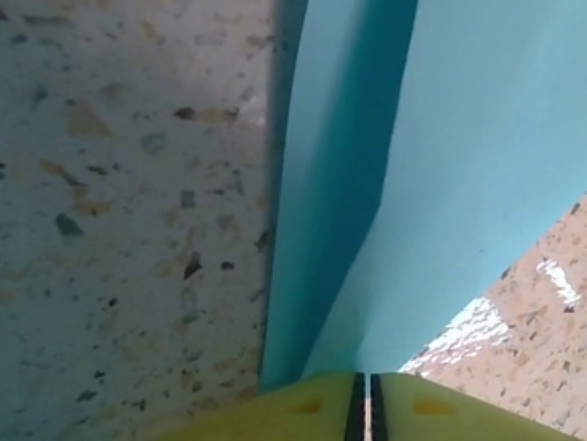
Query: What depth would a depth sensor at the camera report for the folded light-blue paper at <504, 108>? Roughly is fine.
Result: approximately 87 millimeters
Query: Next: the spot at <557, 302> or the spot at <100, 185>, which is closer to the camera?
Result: the spot at <100, 185>
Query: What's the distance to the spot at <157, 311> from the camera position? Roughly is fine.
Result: approximately 80 millimeters
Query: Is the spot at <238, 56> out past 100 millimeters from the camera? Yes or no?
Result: no
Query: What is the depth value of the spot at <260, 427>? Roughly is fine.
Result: approximately 74 millimeters
